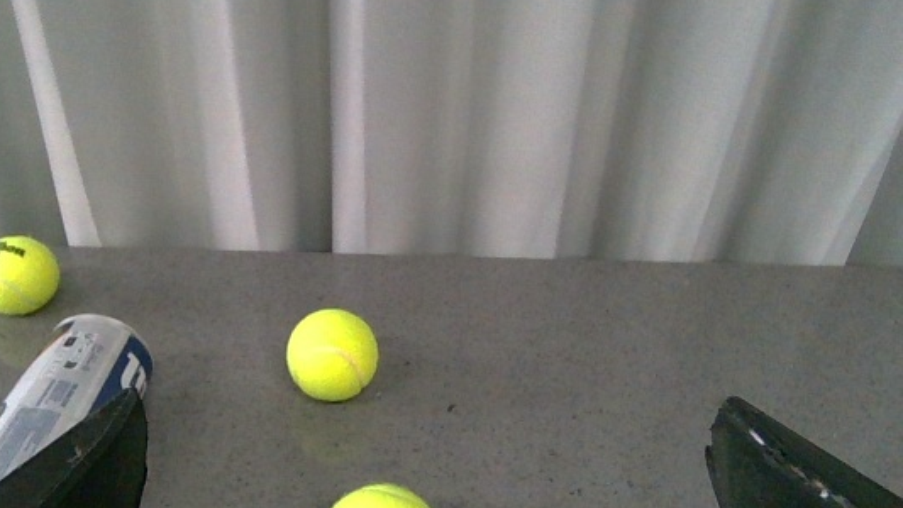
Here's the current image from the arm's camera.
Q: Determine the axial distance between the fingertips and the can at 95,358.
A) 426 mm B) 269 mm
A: B)
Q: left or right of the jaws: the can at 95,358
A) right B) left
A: B)
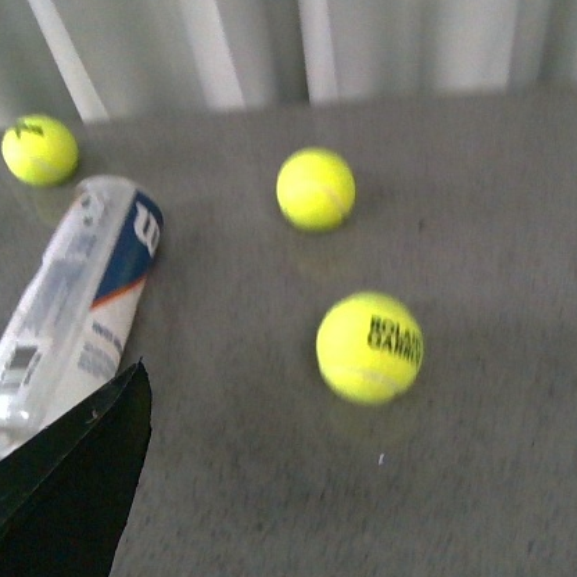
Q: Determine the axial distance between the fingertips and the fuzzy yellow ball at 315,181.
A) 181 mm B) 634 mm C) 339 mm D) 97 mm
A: C)
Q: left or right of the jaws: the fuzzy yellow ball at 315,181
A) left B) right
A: A)
